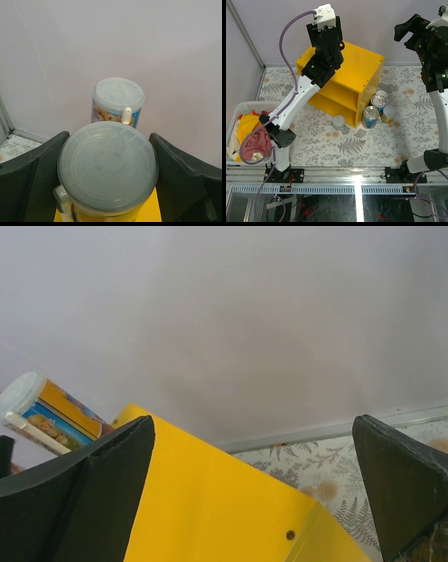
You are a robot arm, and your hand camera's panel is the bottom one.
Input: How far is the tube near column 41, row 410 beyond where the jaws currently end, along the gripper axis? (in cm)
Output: 12.6
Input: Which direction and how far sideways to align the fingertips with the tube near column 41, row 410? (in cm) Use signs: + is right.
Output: -22.4
